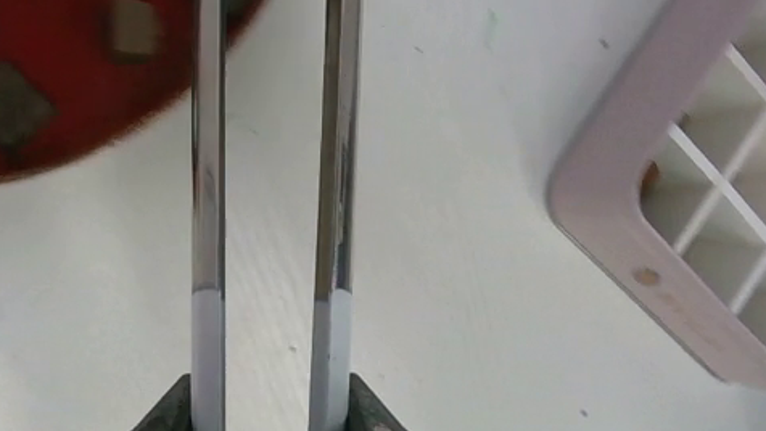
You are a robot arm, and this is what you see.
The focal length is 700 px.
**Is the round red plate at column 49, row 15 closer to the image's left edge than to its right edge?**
Yes.

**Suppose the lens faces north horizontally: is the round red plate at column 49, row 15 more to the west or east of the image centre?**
West.

